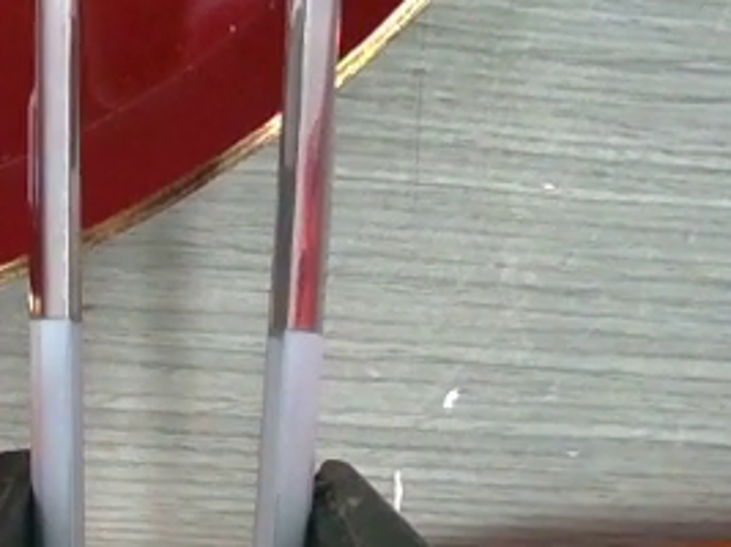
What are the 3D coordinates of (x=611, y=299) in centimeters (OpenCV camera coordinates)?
(4.2, 0.5, 21.5)

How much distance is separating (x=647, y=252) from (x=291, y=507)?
10.4 centimetres

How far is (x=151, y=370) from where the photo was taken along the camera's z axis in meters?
0.207

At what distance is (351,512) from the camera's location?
0.396 feet

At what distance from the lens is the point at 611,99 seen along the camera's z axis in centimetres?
20.2

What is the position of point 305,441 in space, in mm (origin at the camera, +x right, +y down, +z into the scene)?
(-7, 19, 130)

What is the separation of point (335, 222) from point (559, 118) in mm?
40

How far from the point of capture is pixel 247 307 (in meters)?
0.205

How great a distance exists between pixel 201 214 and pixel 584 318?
7.0cm

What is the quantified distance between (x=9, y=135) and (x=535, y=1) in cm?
8.5

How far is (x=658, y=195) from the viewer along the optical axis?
8.24 inches

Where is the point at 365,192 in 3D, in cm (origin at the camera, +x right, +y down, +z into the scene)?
(-0.1, -1.3, 20.1)

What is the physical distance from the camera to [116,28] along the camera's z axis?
180 millimetres

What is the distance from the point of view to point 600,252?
8.33 inches

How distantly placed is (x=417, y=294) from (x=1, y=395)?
7.6 cm

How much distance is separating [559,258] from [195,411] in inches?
2.71

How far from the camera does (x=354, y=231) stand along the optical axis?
20.3 cm

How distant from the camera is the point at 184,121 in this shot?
0.174m
